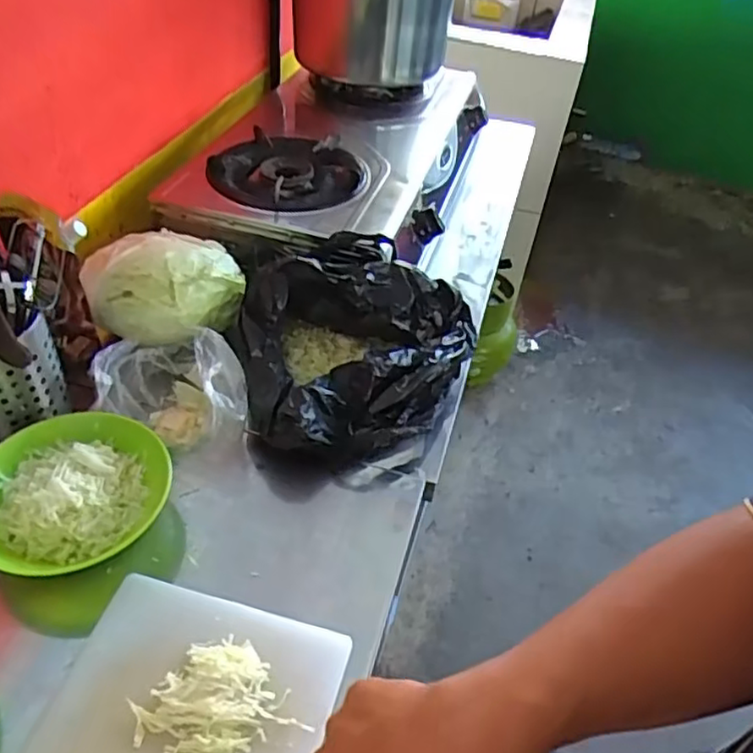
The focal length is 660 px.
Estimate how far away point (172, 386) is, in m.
0.640
